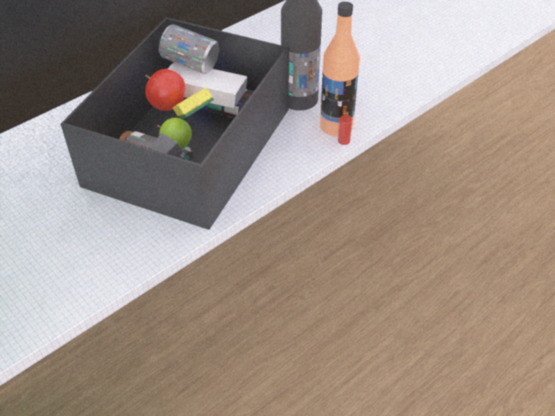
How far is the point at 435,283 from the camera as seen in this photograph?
7.684 ft

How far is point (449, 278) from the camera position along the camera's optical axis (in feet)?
7.735

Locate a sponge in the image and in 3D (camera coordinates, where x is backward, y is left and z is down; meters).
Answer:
(193,103), at (-1.288, 0.157, -0.196)

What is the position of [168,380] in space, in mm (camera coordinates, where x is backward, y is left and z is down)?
(-2098, 334, 530)

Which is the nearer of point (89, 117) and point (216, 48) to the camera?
point (89, 117)

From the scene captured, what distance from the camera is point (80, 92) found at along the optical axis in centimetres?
179.8

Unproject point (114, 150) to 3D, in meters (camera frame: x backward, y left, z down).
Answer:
(-1.277, 0.303, -0.107)

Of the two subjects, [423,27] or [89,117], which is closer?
[89,117]

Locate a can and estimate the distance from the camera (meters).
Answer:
[189,48], 1.432 meters

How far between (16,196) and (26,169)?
0.260 feet

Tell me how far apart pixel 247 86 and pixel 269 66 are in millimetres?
91

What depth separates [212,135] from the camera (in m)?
1.516

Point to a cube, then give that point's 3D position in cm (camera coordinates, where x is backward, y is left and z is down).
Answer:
(166, 145), at (-129.0, 20.8, -11.7)

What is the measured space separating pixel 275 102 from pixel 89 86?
0.600 metres

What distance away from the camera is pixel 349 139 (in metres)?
1.492

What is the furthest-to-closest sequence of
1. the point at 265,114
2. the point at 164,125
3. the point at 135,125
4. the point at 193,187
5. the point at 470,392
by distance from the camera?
the point at 470,392 > the point at 135,125 > the point at 265,114 > the point at 164,125 > the point at 193,187

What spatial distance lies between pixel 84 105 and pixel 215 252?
117.2cm

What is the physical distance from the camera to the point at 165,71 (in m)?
1.374

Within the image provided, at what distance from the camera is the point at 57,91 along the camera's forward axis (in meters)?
1.749

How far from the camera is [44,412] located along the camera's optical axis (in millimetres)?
2030

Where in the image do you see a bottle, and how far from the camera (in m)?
(339, 73), 1.393 m
